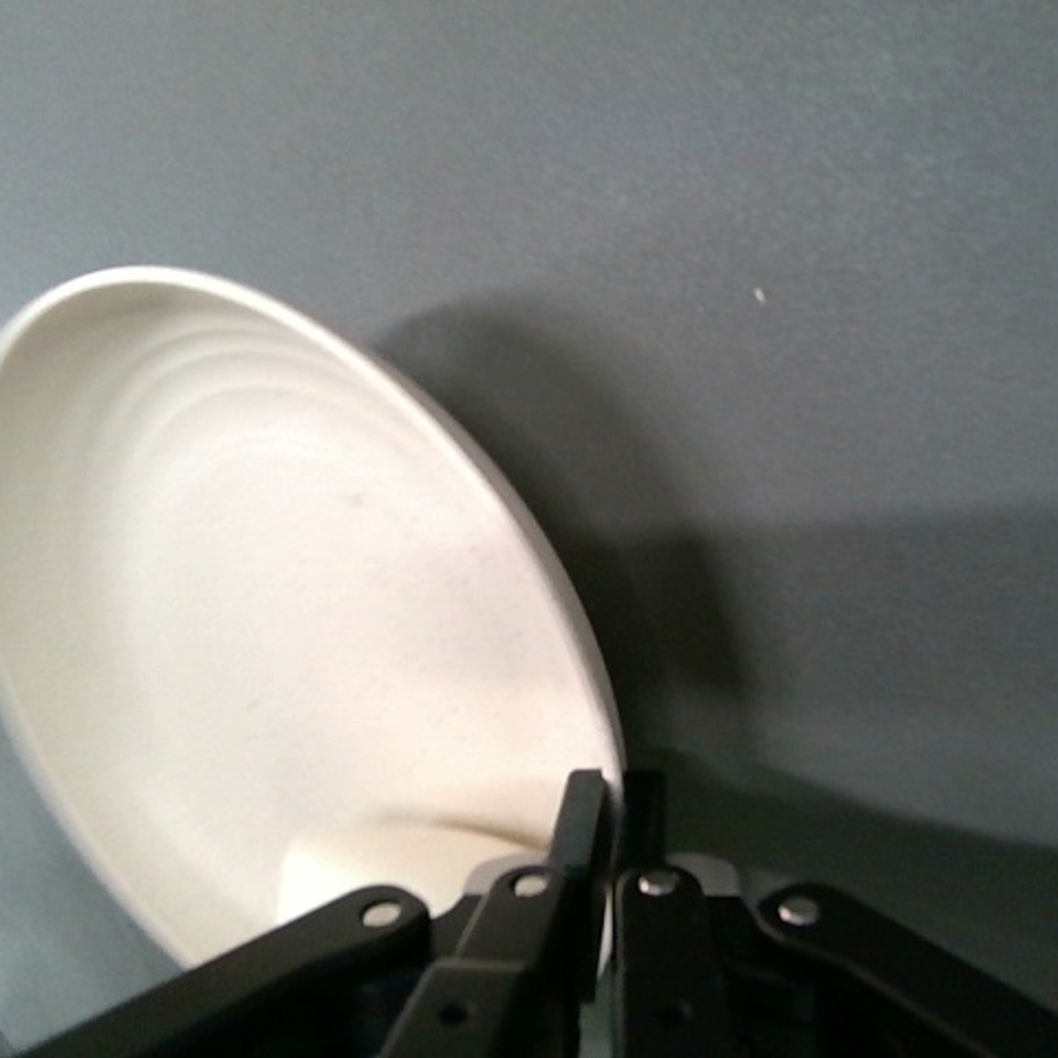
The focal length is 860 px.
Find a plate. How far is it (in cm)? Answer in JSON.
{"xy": [274, 616], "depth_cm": 21.1}
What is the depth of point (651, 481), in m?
0.16
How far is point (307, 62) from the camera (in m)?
0.20
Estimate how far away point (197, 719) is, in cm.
22.2
